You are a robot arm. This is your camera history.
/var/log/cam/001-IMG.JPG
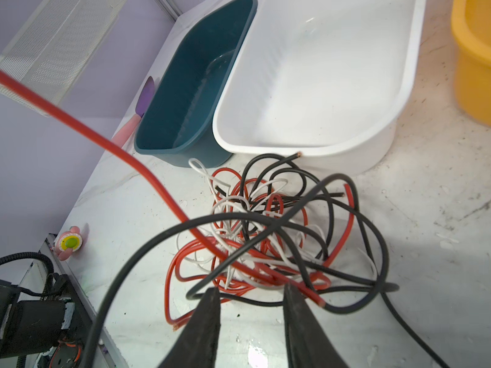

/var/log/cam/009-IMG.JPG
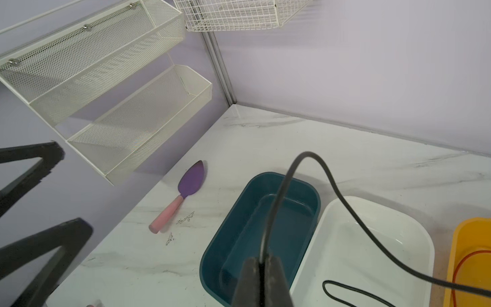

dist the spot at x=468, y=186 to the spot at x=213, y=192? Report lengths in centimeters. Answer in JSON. {"answer_cm": 54.9}
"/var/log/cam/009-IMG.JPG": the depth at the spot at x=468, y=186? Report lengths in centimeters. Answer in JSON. {"answer_cm": 41.6}
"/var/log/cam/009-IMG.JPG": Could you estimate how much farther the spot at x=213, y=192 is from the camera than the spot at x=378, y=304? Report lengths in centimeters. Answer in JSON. {"answer_cm": 25.3}
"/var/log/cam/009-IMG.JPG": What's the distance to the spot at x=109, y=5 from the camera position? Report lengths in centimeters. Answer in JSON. {"answer_cm": 51.3}
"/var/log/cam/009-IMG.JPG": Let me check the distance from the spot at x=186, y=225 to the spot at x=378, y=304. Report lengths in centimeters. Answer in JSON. {"answer_cm": 41.0}
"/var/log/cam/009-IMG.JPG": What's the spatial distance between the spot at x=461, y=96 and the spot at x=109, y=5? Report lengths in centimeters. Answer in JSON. {"answer_cm": 77.3}
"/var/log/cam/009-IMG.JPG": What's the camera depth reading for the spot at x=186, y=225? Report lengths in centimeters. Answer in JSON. {"answer_cm": 56.2}
